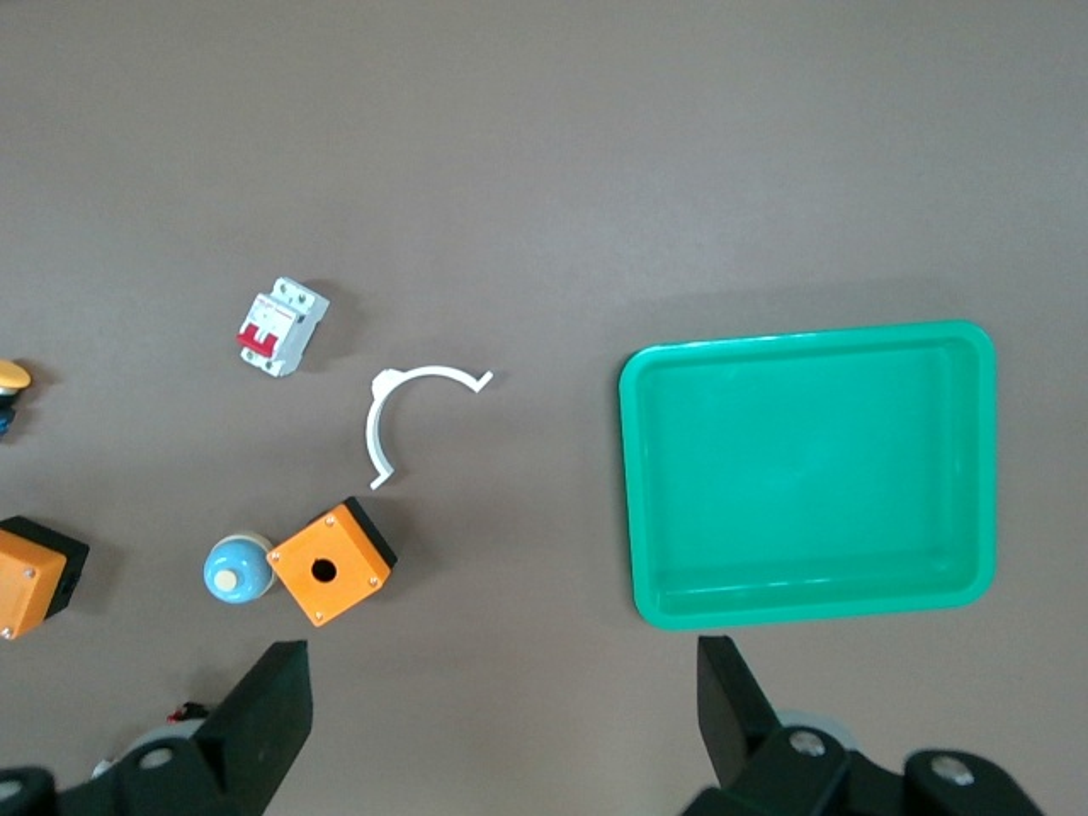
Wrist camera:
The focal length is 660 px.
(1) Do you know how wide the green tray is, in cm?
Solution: 33.4 cm
